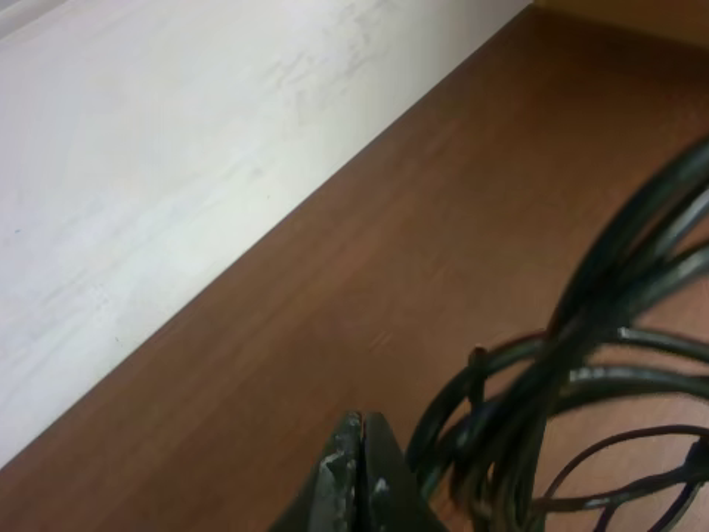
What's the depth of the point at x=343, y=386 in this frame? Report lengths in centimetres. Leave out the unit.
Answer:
54.4
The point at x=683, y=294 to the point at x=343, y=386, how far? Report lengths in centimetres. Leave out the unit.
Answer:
39.6
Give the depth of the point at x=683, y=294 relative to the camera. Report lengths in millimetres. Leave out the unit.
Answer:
522
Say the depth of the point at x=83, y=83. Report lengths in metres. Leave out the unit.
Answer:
0.432
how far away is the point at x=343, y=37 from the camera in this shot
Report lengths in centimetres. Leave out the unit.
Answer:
61.8
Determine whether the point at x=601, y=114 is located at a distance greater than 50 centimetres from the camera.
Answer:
yes
